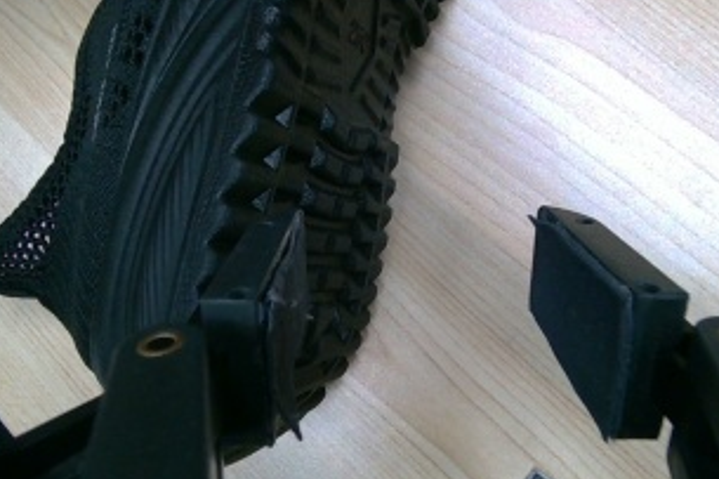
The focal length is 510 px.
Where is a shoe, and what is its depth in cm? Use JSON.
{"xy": [260, 24], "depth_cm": 10.7}
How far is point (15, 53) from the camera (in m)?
0.214
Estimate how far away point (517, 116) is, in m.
0.183
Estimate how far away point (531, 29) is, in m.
0.187
